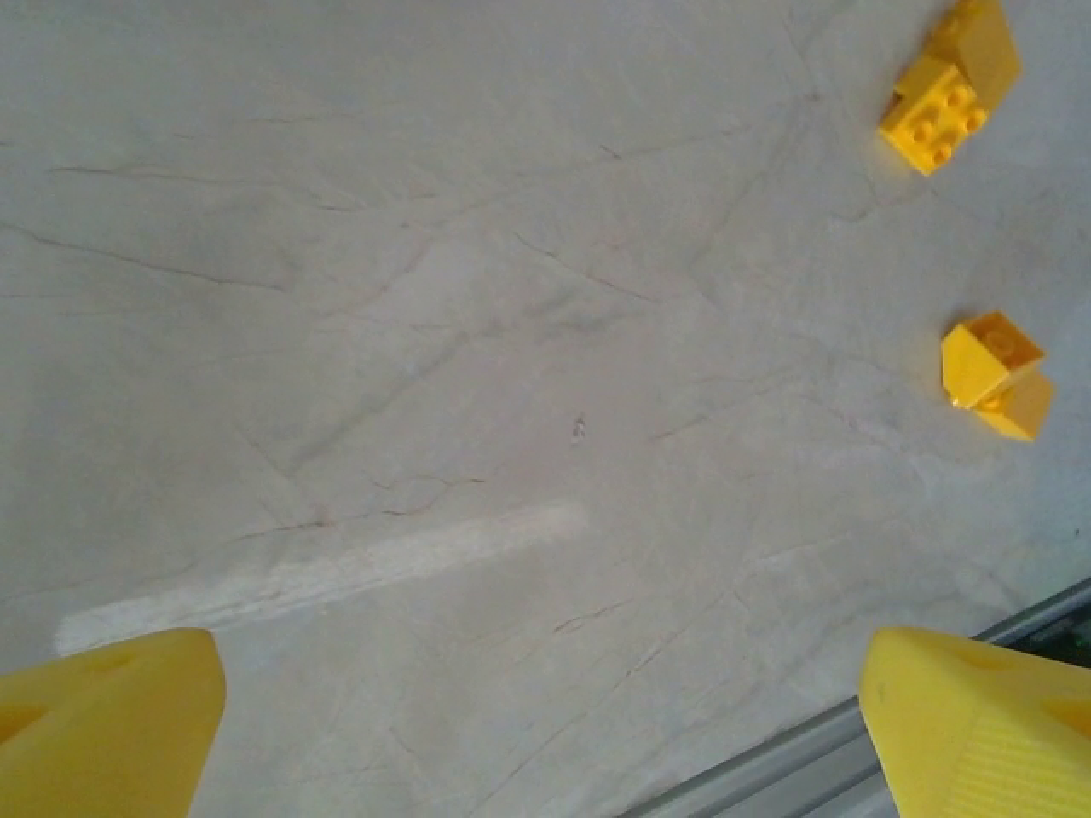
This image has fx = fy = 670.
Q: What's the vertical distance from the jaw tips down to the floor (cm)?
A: About 11.7 centimetres
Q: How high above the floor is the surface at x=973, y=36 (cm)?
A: About 1.5 centimetres
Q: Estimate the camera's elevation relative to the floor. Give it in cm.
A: About 19.1 centimetres
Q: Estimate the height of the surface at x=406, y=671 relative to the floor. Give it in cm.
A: About 0.0 centimetres
